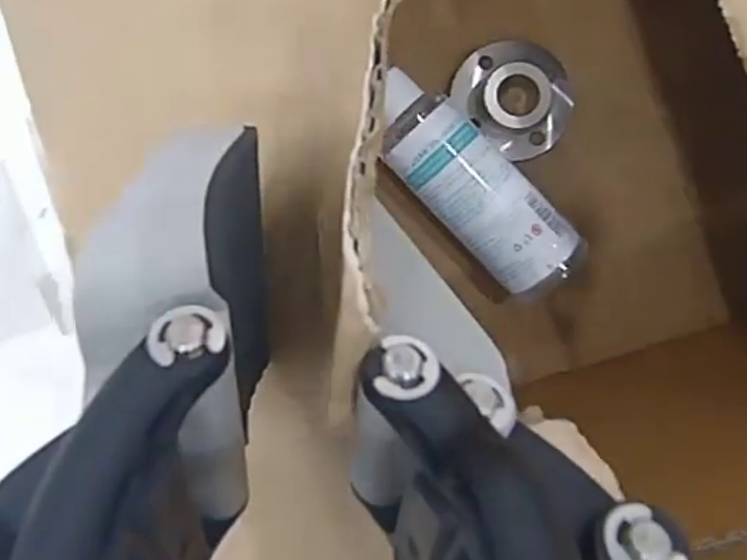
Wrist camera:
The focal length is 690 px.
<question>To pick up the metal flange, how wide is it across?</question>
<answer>5 centimeters</answer>
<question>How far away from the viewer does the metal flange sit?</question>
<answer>30 centimeters</answer>
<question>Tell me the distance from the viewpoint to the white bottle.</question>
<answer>28 centimeters</answer>
